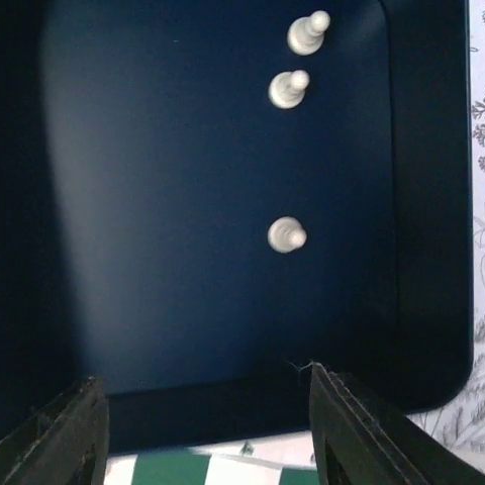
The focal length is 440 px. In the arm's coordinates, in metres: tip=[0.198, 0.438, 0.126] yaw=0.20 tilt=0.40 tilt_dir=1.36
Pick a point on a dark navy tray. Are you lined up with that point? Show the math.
Dark navy tray: pixel (128, 162)
Where the gripper would land: (183, 300)
Error right in the picture ≈ -0.024 m
Error up in the picture ≈ 0.065 m
Picture right, in the arm's axes = (cos(yaw), sin(yaw)) = (cos(0.20), sin(0.20)) = (0.980, 0.199)
Picture up, in the arm's axes = (-sin(yaw), cos(yaw)) = (-0.199, 0.980)
Move = error right × picture right + error up × picture up = -0.024 × (0.980, 0.199) + 0.065 × (-0.199, 0.980) = (-0.036, 0.059) m
New position = tip + move = (0.198, 0.438) + (-0.036, 0.059) = (0.162, 0.497) m
Length of the move = √((-0.036)² + 0.059²) = 0.069 m
Lined up (within 0.02 m)? 0.069 ≥ 0.02, so no
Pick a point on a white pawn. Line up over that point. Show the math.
White pawn: pixel (307, 29)
Where the gripper would land: (183, 300)
Error right in the picture ≈ 0.055 m
Error up in the picture ≈ 0.119 m
Picture right, in the arm's axes = (cos(yaw), sin(yaw)) = (cos(0.20), sin(0.20)) = (0.980, 0.199)
Picture up, in the arm's axes = (-sin(yaw), cos(yaw)) = (-0.199, 0.980)
Move = error right × picture right + error up × picture up = 0.055 × (0.980, 0.199) + 0.119 × (-0.199, 0.980) = (0.030, 0.128) m
New position = tip + move = (0.198, 0.438) + (0.030, 0.128) = (0.228, 0.566) m
Length of the move = √(0.030² + 0.128²) = 0.131 m
Lined up to begin with (within 0.02 m)? 0.131 ≥ 0.02, so no
